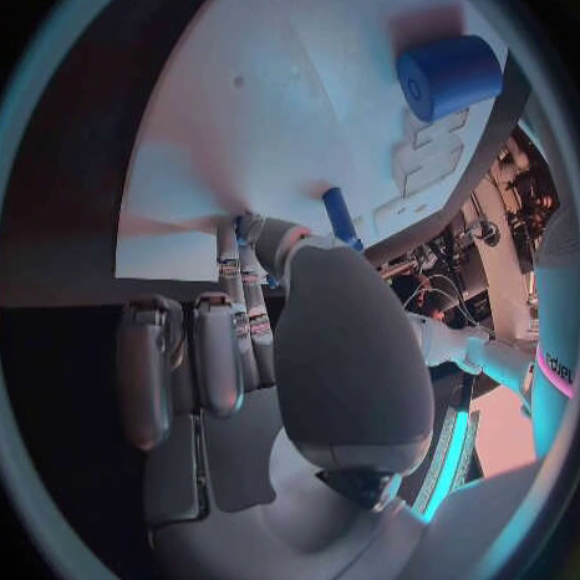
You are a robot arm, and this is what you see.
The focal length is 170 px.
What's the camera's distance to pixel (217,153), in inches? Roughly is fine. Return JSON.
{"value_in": 3}
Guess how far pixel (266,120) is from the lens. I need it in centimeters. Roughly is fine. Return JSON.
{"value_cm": 7}
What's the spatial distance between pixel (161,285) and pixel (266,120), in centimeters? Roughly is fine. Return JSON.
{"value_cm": 22}
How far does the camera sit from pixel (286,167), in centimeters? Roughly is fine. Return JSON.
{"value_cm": 10}
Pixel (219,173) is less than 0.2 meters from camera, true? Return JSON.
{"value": true}
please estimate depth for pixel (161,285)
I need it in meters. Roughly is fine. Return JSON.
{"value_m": 0.19}
